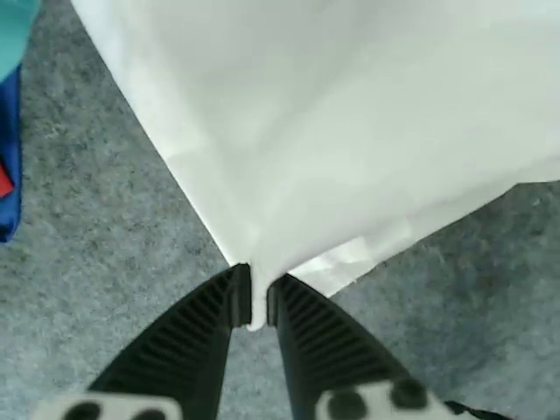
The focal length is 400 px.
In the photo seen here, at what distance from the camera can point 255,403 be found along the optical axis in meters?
0.223

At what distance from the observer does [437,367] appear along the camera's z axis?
21.7cm

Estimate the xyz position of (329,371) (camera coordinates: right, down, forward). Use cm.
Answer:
(1.3, 3.6, 8.7)

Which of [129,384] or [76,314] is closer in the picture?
[129,384]

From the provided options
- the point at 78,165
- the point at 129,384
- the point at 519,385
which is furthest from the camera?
the point at 519,385

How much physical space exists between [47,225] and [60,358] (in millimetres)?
85

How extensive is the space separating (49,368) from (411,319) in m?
0.186

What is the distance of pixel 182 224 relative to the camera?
6.33 inches

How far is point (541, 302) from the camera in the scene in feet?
0.662

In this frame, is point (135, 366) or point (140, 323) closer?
point (135, 366)

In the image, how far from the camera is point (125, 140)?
0.142 m

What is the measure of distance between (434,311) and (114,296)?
15.2cm

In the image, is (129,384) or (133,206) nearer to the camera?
(129,384)

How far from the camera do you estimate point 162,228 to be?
16.2cm

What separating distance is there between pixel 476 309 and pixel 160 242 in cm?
15.6

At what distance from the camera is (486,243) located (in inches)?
6.93

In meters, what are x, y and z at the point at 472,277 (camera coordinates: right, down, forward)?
(0.094, 0.033, 0.188)

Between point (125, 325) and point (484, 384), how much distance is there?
0.201 metres

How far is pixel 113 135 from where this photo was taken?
0.461ft

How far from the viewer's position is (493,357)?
0.218 metres

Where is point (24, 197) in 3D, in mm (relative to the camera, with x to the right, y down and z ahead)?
(-92, -4, 150)

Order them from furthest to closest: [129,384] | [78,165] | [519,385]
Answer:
[519,385]
[78,165]
[129,384]

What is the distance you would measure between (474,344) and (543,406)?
0.310 feet
